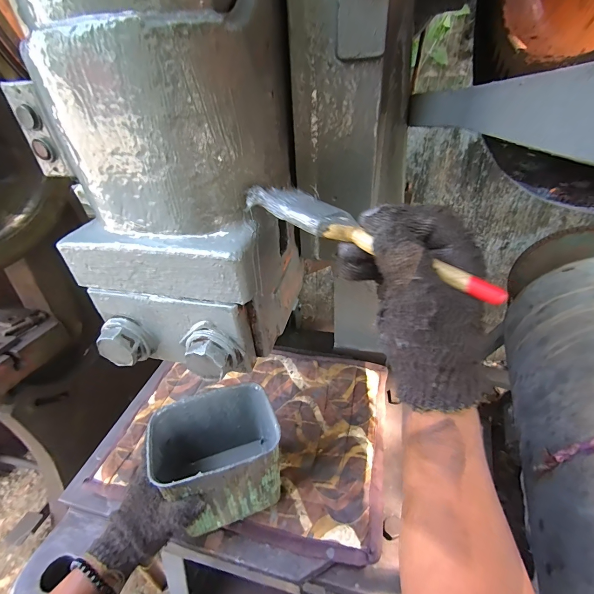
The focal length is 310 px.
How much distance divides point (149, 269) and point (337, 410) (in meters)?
0.444

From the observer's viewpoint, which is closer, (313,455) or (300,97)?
(300,97)

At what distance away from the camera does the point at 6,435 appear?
1423 millimetres

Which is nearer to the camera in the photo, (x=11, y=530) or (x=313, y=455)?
(x=313, y=455)

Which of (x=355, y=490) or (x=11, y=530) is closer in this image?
(x=355, y=490)

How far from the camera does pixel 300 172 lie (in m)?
0.348

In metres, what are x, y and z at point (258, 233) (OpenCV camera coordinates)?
(-0.034, -0.056, 0.277)

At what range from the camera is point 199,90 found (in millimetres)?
211

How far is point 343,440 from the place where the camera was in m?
0.540

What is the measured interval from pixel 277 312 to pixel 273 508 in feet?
1.043

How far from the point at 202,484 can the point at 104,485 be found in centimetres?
24.7

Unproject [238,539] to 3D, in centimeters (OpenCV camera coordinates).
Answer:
(-8.4, 34.5, 44.5)

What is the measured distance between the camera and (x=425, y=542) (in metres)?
0.225

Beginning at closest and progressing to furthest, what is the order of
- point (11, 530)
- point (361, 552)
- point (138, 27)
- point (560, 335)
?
point (138, 27)
point (361, 552)
point (560, 335)
point (11, 530)

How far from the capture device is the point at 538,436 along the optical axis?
591 mm

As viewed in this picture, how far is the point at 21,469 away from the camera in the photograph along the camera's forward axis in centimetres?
142.6

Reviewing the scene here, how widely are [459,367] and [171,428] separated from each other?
1.304 feet

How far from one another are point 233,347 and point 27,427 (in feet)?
5.480

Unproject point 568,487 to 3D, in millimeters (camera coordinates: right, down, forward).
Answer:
(431, 302, 497)

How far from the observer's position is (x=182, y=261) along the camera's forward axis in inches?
10.30

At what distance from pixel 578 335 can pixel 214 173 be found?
78.8cm

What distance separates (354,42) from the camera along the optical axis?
269mm

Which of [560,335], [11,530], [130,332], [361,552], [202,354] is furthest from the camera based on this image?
[11,530]
